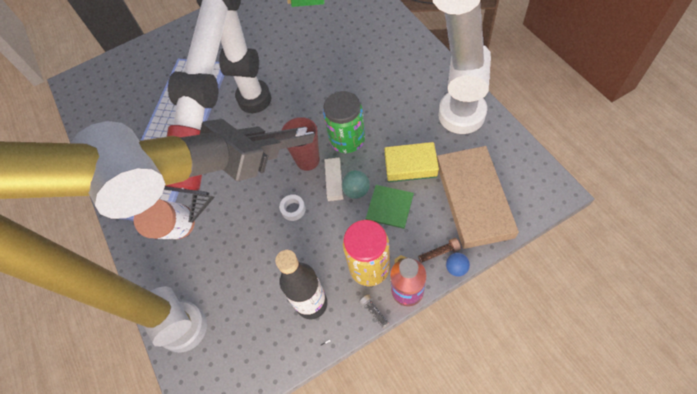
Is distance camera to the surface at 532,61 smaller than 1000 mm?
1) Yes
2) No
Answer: 2
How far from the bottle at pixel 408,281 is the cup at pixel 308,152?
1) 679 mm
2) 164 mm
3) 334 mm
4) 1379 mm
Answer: 3
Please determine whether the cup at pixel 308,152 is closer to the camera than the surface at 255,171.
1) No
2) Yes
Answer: 1
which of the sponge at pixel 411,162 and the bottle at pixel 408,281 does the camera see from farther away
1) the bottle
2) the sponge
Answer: 2
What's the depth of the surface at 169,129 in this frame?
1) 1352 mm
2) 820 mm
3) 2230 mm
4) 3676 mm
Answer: 2
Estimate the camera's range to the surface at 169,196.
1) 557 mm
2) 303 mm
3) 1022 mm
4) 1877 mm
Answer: 3
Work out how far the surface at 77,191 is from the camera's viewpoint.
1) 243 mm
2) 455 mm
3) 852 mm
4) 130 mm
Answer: 2
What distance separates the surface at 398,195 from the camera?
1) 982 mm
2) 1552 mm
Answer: 1
